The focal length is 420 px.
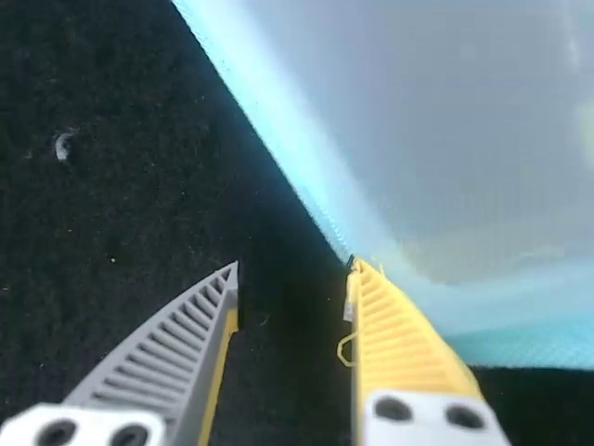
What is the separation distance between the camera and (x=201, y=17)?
0.16 metres

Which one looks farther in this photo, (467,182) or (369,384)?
(467,182)

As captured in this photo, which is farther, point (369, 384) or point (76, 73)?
point (76, 73)

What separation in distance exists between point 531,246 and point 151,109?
0.489ft

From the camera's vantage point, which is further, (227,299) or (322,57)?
(322,57)

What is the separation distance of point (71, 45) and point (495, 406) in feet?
0.67

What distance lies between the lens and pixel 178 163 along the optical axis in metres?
0.15

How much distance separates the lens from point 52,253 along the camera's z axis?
0.489 ft

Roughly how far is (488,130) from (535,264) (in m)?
0.05

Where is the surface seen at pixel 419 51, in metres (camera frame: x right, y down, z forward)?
(0.050, -0.063, 0.161)

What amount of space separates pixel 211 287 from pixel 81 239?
6.5 cm

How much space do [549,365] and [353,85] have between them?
12.1cm

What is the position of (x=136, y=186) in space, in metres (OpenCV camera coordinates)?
(-0.054, -0.011, 0.154)

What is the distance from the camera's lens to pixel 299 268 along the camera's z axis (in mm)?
154

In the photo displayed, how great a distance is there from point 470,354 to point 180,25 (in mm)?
160

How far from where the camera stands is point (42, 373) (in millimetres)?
144

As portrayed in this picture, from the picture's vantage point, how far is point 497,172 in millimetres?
159

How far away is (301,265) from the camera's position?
0.15 m

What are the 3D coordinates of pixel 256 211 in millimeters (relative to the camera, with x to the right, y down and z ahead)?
(-11, -2, 155)

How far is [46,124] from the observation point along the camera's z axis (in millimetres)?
154

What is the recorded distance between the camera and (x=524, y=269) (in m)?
0.15
